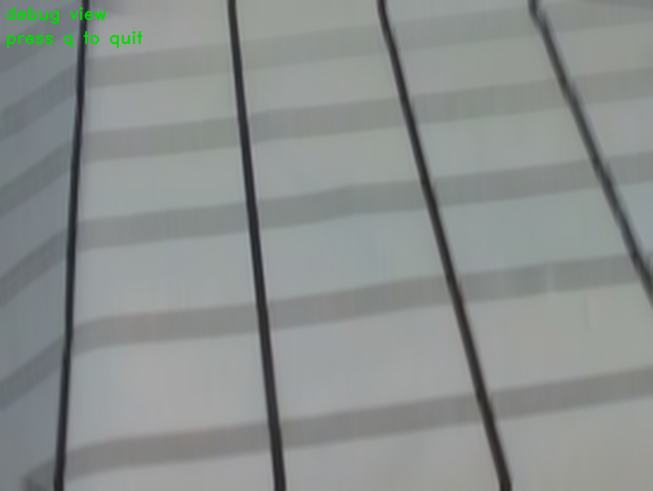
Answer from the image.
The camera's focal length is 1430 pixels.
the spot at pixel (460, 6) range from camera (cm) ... 46.6
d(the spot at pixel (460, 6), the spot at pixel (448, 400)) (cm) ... 17.5
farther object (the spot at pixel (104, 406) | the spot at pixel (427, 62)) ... spot at pixel (427, 62)
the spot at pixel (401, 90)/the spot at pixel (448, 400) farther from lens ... spot at pixel (401, 90)
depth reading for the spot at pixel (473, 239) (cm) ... 37.8
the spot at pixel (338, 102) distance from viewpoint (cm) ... 42.8
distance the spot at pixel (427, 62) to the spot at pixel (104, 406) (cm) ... 16.1
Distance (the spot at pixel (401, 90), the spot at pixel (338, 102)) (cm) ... 2.0
